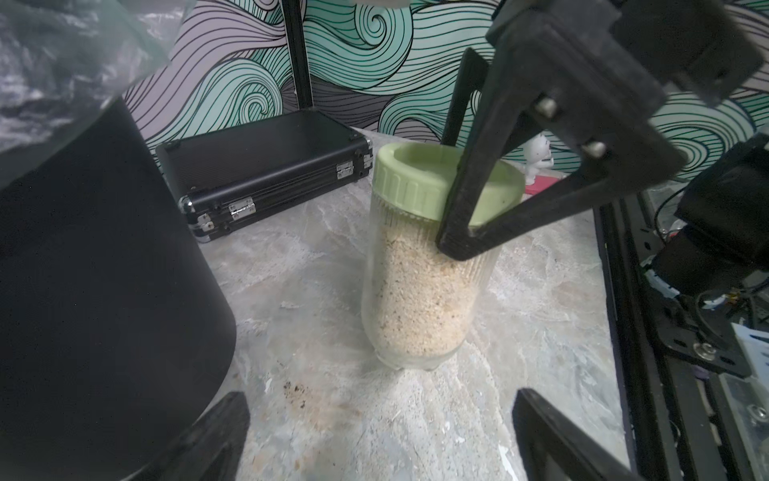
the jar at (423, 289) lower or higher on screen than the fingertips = Higher.
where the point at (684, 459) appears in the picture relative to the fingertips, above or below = Below.
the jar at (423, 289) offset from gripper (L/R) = Right: 24mm.
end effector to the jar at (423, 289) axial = 59mm.
